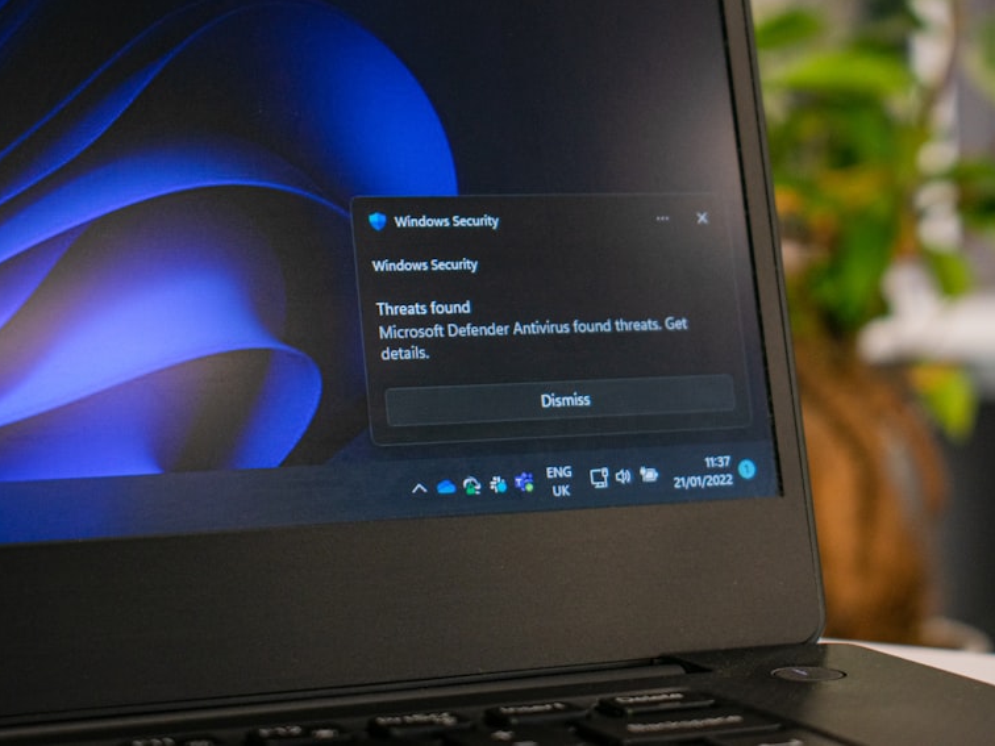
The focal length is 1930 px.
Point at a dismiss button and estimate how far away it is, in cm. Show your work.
Location: (558, 400)
Endpoints: (384, 405), (735, 392)
Size in pixels = √((735 − 384)² + (405 − 392)²) = 351 px
Actual size ≈ 5.5 cm
Depth = focal length × actual size ÷ size in pixels = 1930 × 5.5 ÷ 351 = 30.2 cm
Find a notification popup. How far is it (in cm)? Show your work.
Location: (546, 317)
Endpoints: (361, 313), (740, 321)
Size in pixels = √((740 − 361)² + (321 − 313)²) = 379 px
Actual size ≈ 6.0 cm
Depth = focal length × actual size ÷ size in pixels = 1930 × 6.0 ÷ 379 = 30.6 cm
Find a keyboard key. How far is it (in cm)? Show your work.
Location: (654, 703)
Endpoints: (599, 705), (712, 699)
Size in pixels = √((712 − 599)² + (705 − 699)²) = 113 px
Actual size ≈ 1.6 cm
Depth = focal length × actual size ÷ size in pixels = 1930 × 1.6 ÷ 113 = 27.3 cm
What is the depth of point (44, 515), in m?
0.274
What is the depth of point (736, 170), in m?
0.321
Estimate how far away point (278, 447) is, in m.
0.285
